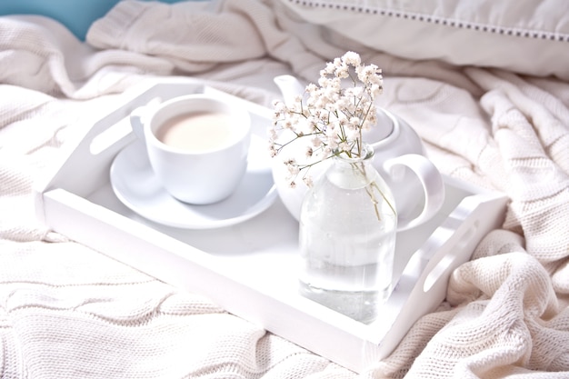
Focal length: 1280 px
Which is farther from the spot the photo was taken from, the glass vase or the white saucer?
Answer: The white saucer is more distant.
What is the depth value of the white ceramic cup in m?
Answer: Around 1.21 metres.
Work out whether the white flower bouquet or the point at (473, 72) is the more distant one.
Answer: The point at (473, 72), I'd say.
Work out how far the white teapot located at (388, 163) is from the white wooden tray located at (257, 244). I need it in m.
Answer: They're about 0.16 metres apart.
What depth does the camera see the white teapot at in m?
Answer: Somewhere near 1.12 metres.
